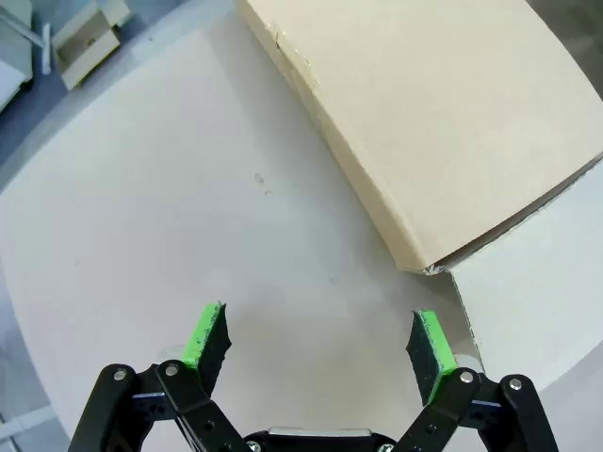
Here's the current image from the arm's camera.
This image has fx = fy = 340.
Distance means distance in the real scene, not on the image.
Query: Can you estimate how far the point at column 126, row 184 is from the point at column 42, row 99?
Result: Roughly 51.7 inches.
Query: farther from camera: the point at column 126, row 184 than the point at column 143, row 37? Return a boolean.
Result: False
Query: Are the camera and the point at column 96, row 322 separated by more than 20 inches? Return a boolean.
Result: False
